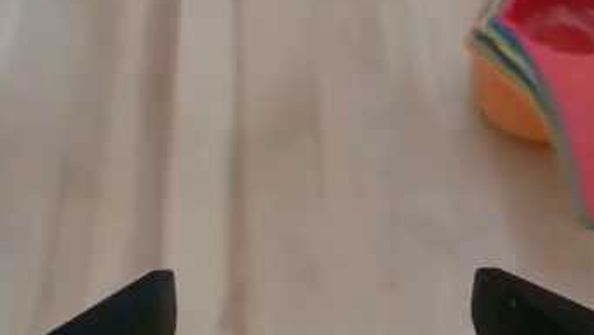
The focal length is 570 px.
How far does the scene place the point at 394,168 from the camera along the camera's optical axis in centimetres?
31.3

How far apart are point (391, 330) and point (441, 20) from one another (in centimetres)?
19.5

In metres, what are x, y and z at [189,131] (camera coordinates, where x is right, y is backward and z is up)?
(-0.067, -0.350, 0.022)

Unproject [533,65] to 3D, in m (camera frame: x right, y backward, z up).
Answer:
(0.101, -0.249, 0.043)

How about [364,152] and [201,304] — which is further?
[364,152]

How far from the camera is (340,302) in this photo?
280 mm

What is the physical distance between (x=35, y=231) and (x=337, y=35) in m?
0.223

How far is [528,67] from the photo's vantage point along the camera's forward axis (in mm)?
252

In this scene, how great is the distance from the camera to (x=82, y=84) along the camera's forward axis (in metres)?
0.387

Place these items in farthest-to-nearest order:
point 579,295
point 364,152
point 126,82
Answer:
point 126,82 > point 364,152 > point 579,295

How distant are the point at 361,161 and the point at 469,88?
0.248 feet

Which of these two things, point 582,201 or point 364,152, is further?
point 364,152

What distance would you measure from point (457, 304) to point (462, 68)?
0.140m

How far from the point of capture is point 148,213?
326mm

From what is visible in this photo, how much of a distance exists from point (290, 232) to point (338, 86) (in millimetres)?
98

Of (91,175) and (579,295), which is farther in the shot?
(91,175)

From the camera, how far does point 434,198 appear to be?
30.0 centimetres

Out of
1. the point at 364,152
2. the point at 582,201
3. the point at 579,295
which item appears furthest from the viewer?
the point at 364,152

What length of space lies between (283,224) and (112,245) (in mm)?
100

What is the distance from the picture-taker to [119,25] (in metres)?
0.410

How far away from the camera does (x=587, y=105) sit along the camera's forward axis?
0.233m

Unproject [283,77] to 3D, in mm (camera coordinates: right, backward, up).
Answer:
(-9, -358, 56)

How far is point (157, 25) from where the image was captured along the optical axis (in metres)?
0.403
